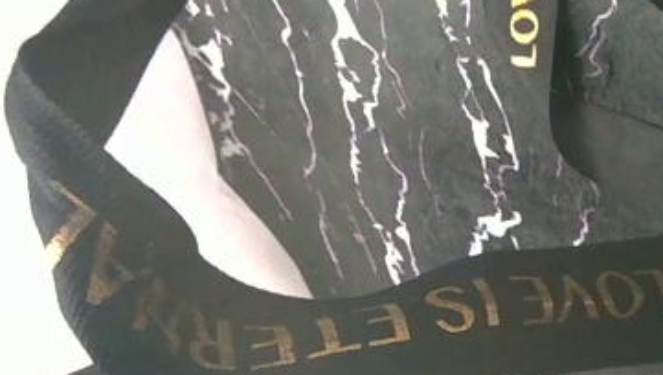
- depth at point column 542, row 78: 24 centimetres
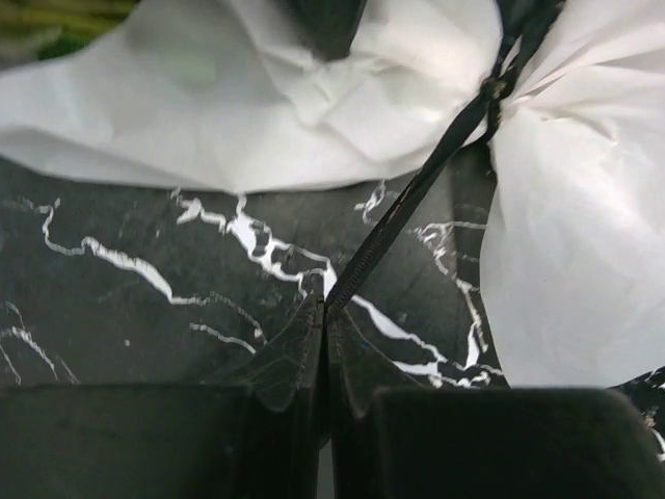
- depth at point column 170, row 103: 16 centimetres
